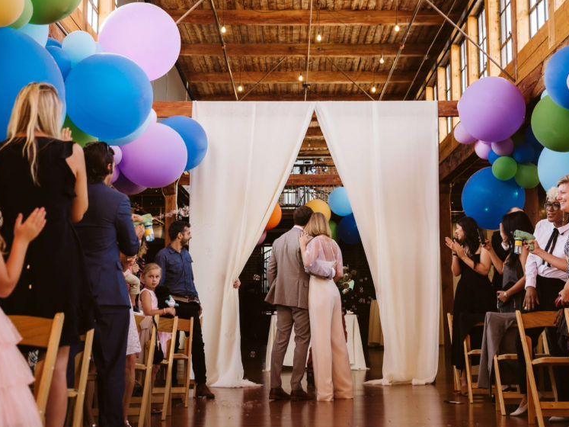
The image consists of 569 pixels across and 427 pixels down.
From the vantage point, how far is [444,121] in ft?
39.1

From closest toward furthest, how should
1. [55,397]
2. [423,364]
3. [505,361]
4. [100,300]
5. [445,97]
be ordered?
[55,397] → [100,300] → [505,361] → [423,364] → [445,97]

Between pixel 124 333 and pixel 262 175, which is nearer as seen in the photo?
pixel 124 333

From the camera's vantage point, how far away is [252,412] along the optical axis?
5.00 meters

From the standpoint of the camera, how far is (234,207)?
23.5 feet

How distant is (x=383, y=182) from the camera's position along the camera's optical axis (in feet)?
23.6

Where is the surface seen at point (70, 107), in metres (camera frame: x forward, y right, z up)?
(4.04, -1.16, 0.57)

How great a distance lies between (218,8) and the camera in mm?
10337

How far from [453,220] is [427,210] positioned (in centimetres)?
1005

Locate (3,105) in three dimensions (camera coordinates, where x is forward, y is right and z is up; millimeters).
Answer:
(3245, -1219, 468)

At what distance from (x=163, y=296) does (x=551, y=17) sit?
4181mm

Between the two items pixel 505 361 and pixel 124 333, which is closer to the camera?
pixel 124 333

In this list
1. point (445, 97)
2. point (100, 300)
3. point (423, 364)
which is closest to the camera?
point (100, 300)

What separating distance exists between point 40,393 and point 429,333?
5065mm

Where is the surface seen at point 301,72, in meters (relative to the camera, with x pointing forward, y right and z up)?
(12.99, 0.30, 2.49)

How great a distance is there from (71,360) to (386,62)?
10506mm

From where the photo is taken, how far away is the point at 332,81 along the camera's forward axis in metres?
13.2

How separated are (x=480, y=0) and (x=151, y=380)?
688 centimetres

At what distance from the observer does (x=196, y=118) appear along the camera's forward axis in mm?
7225

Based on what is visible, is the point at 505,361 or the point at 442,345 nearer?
the point at 505,361

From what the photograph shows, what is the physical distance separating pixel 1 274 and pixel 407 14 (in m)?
9.08

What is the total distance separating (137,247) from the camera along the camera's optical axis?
3.34 meters

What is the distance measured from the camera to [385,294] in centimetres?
702
